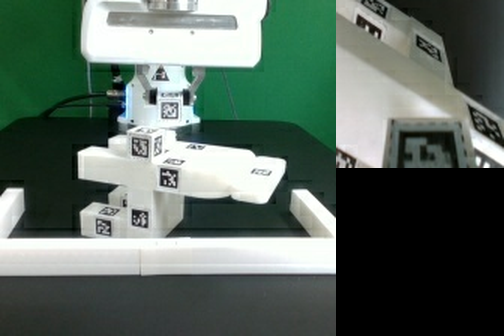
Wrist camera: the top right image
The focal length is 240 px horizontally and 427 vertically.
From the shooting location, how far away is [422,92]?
5.07 inches

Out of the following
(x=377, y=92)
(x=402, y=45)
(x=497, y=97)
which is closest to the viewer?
(x=377, y=92)

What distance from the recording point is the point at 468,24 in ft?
0.72

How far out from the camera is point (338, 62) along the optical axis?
0.388 ft

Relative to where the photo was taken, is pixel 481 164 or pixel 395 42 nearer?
pixel 481 164

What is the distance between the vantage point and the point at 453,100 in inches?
5.59

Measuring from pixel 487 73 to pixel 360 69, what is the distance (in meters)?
0.14

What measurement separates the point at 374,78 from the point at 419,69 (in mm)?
34

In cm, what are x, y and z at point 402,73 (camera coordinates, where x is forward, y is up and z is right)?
(13.2, 0.3, -1.0)

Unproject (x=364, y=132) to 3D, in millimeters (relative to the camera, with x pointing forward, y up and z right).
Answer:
(126, -14, -28)

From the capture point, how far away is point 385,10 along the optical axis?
0.20 metres

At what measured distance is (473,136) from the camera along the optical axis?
13.0 centimetres

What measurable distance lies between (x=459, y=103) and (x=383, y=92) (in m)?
0.05

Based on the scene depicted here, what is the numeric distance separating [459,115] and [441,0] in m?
0.10

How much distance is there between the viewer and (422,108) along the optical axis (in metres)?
0.12

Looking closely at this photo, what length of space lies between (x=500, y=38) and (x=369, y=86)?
0.14m

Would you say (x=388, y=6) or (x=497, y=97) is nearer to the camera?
(x=388, y=6)

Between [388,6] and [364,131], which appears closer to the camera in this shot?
[364,131]

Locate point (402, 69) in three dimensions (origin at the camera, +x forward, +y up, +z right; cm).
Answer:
(13.5, 0.5, -1.0)

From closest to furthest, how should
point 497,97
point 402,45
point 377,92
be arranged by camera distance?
point 377,92, point 402,45, point 497,97

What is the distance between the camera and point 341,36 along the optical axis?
0.12 m

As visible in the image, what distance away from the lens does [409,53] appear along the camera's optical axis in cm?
16.0

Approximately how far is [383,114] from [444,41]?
0.364 feet
